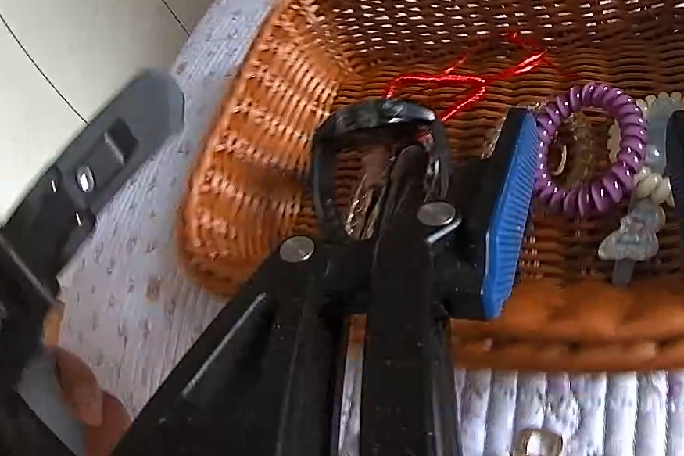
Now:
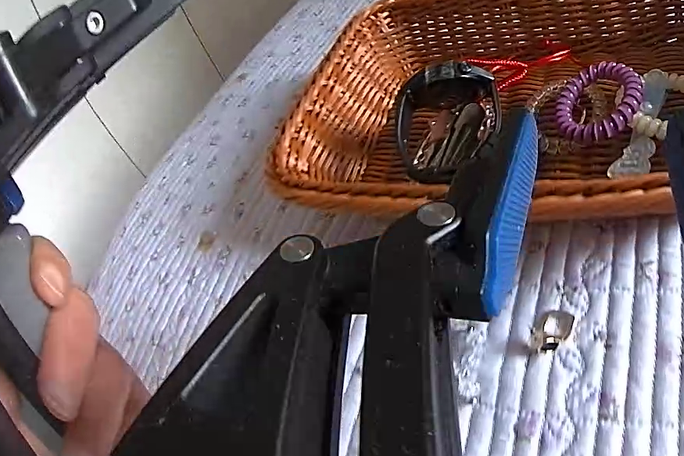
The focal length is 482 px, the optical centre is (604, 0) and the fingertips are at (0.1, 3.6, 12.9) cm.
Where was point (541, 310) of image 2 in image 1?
[520, 425]
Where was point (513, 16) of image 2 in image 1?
out of view
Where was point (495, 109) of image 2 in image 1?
[441, 153]
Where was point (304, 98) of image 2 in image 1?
[213, 133]
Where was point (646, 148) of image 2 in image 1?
[652, 217]
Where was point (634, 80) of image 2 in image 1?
[633, 122]
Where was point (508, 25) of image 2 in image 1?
[463, 11]
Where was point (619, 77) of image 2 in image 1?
[613, 109]
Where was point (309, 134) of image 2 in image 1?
[223, 181]
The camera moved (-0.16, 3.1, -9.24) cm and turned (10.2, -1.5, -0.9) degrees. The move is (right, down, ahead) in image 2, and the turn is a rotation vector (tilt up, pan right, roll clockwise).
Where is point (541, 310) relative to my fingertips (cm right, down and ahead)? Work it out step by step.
Same point in image 1: (520, 425)
Lens distortion: too large to triangulate
Depth by eye ≈ 18.6 cm
Right of the camera ≈ -2.9 cm
Down from the camera ≈ 14.2 cm
From the fingertips = (right, down, depth) - fingertips = (-2.9, 14.2, 18.6) - (0.1, 3.6, 12.9) = (-3.0, 10.6, 5.7) cm
Would the fingertips close on that exact spot? no
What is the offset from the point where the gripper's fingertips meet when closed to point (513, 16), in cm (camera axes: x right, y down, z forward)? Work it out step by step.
Same point in image 1: out of view, so can't triangulate
Depth by eye ≈ 33.3 cm
Right of the camera = (x - centre x) · depth / focal length = (513 - 604) · 33.3 / 482 = -6.3 cm
Down from the camera = (y - centre y) · depth / focal length = (16 - 0) · 33.3 / 482 = 1.1 cm
From the fingertips = (right, down, depth) - fingertips = (-6.3, 1.1, 33.3) - (0.1, 3.6, 12.9) = (-6.4, -2.5, 20.4) cm
Would the fingertips close on that exact spot? no
